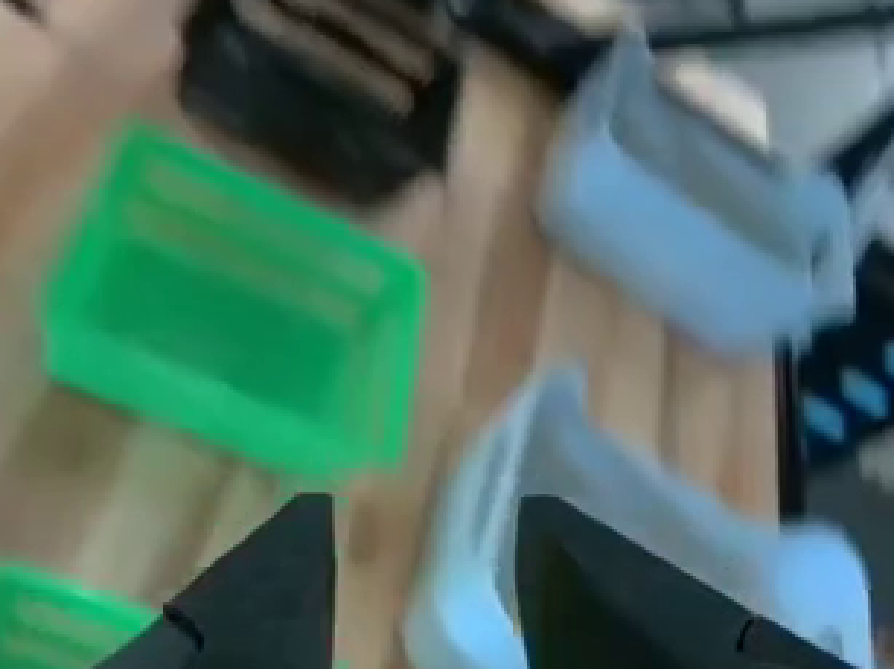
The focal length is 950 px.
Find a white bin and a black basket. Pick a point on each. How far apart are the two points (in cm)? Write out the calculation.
White bin: pixel (714, 228), depth ≈ 54.9 cm
Black basket: pixel (333, 91), depth ≈ 51.1 cm
Gap in the image plane ≈ 23.2 cm
Depth gap = 54.9 − 51.1 = 3.8 cm
Distance = √(gap in the image plane² + depth gap²) = √(23.2² + 3.8²) = 23.5 cm
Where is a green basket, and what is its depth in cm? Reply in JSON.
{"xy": [237, 312], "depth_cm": 45.2}
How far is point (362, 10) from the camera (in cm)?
54.3
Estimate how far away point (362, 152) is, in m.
0.50
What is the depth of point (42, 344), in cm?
39.8
